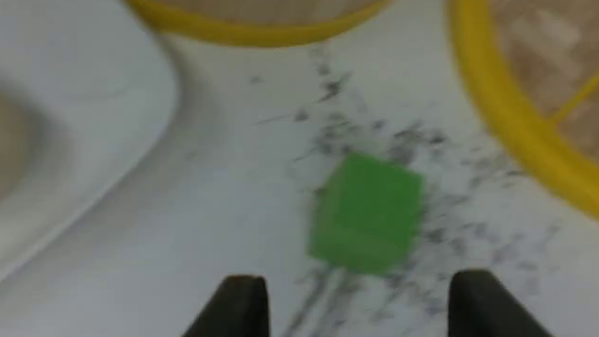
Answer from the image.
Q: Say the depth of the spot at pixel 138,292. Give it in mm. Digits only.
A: 337
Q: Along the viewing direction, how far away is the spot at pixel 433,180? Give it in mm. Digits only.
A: 398
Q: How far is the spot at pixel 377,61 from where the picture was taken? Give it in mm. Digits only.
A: 422
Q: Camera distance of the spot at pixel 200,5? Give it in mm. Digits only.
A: 376
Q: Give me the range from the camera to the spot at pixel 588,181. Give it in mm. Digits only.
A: 401
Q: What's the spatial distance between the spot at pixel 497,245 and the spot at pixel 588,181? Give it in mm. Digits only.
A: 55
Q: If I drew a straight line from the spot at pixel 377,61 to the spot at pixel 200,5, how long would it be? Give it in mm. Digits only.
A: 97
